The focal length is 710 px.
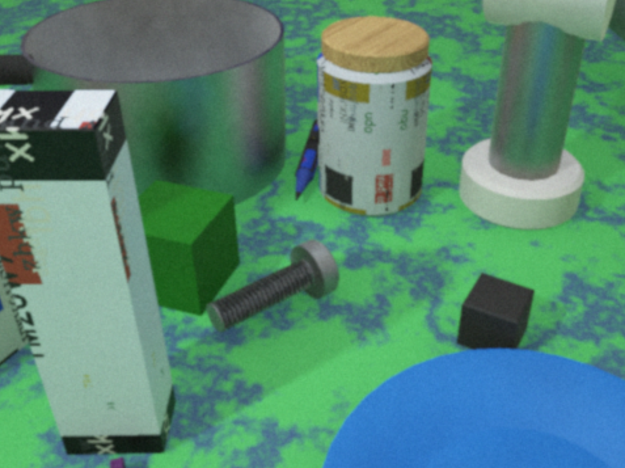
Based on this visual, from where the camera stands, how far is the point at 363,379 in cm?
41.7

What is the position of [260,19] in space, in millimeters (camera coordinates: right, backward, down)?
(-46, -618, -188)

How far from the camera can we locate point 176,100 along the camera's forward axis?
49.7 centimetres

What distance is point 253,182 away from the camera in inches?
22.58

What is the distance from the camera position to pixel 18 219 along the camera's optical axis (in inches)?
11.56

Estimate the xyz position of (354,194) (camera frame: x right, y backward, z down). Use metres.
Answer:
(0.032, -0.538, -0.030)

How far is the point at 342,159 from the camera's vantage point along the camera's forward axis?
0.525m

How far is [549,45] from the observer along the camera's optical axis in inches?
18.31

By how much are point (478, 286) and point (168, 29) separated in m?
0.399

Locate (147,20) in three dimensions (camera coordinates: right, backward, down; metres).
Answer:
(-0.150, -0.654, -0.195)

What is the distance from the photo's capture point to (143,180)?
53.3 cm

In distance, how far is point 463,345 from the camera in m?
0.435

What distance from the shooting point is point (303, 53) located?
831mm
